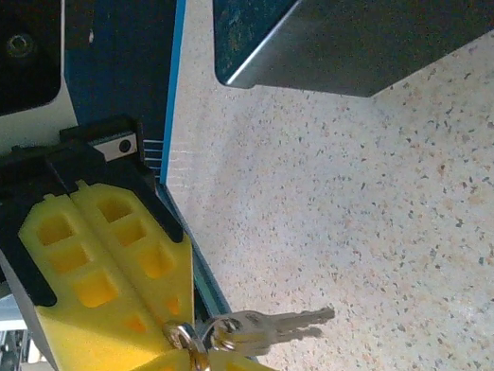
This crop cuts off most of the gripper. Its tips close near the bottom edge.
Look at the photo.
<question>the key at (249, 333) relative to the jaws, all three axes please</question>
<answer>Right by 1.3 cm, up by 0.2 cm, forward by 1.1 cm.</answer>
